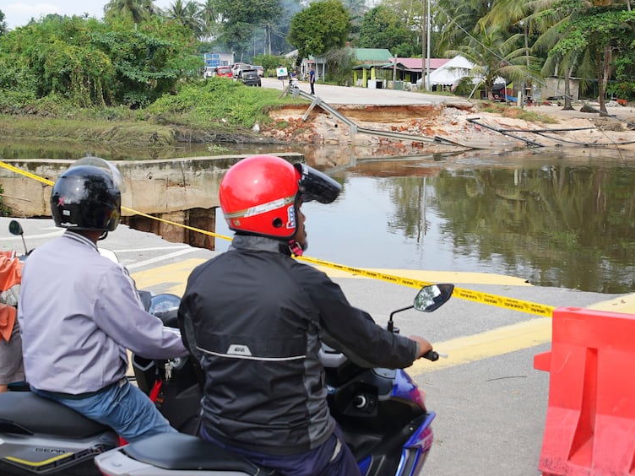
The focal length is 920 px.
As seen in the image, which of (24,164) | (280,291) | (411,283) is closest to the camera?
(280,291)

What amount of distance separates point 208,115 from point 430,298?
4041 cm

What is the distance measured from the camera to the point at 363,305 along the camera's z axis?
8.92 m

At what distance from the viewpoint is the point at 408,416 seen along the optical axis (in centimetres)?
377

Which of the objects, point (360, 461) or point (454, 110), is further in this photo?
point (454, 110)

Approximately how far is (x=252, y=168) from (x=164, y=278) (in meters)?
6.65

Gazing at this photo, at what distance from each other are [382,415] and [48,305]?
55.3 inches

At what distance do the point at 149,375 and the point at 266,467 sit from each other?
4.79 ft

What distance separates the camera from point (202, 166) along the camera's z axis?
1770cm

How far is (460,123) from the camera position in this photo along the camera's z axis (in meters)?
41.7

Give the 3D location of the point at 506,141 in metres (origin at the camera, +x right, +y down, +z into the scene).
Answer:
(8.10, -4.18, 40.27)

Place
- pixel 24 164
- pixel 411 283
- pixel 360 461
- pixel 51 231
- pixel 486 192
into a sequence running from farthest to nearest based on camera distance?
1. pixel 486 192
2. pixel 24 164
3. pixel 51 231
4. pixel 411 283
5. pixel 360 461

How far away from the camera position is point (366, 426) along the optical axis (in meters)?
3.77

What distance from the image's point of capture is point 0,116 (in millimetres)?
44292

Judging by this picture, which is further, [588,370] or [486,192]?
[486,192]

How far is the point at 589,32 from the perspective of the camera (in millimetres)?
41347

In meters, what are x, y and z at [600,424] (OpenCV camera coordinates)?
(1.46, 0.97, 4.89)

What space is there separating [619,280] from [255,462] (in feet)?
35.7

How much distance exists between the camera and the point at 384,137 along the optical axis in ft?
130

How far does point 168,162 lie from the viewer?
17150mm

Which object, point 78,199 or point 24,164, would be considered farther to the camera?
point 24,164

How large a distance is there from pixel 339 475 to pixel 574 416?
2.22 meters

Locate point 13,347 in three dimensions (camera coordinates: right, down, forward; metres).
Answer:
(-1.51, 0.54, 4.52)
